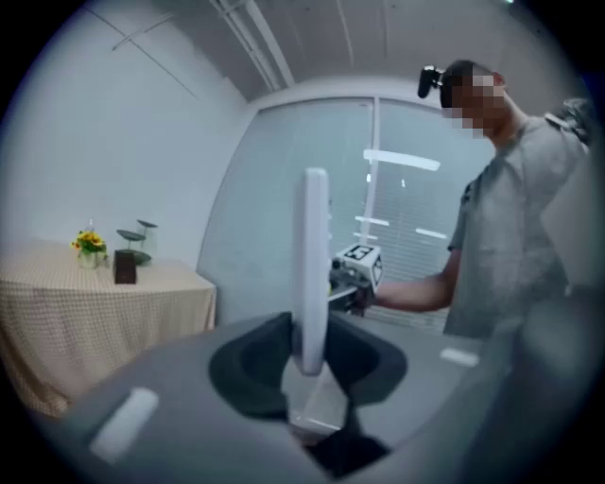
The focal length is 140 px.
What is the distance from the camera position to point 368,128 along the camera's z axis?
74.4 cm

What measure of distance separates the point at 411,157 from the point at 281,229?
870mm

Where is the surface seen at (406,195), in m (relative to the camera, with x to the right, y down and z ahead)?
(0.526, -0.238, 0.618)

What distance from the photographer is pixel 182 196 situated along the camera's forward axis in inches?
36.91

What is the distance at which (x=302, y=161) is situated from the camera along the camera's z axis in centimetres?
83.4

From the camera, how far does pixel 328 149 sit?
2.616 feet

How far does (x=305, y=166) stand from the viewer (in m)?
0.821

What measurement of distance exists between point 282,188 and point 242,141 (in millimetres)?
728

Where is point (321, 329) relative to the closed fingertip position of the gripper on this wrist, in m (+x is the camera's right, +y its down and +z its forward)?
(0.003, 0.002, -0.029)

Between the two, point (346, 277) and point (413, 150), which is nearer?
point (346, 277)

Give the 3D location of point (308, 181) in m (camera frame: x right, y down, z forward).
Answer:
(0.003, -0.037, 0.083)

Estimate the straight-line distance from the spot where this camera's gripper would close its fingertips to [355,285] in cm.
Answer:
15.2

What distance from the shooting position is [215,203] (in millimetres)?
1003

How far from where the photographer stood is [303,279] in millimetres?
82

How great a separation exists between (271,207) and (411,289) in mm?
788

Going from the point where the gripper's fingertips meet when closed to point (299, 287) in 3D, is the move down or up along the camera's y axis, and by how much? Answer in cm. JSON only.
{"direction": "up", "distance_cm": 2.4}

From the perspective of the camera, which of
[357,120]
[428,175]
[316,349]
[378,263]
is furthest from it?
[357,120]

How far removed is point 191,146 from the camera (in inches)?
33.68

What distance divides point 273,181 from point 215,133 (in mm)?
803

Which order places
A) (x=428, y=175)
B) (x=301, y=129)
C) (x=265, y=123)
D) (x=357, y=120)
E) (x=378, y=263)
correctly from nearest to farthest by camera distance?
(x=378, y=263)
(x=428, y=175)
(x=357, y=120)
(x=301, y=129)
(x=265, y=123)

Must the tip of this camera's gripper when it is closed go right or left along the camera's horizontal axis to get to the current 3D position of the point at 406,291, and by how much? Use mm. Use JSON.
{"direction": "right", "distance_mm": 233}

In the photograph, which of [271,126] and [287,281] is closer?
[287,281]

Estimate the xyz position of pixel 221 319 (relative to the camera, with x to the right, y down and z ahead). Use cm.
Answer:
(-56.7, 54.2, 83.0)

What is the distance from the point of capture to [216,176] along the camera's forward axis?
3.475 ft

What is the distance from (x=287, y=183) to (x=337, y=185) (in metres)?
0.299

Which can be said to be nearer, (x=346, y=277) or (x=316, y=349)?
(x=316, y=349)

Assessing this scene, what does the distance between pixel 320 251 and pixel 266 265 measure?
75.8 centimetres
